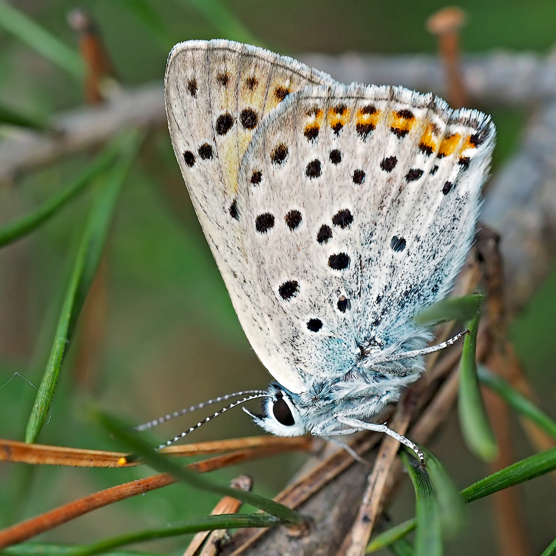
**What's your best estimate of how long the butterfly near column 326, row 220 is in cm? Number only.**
1.8

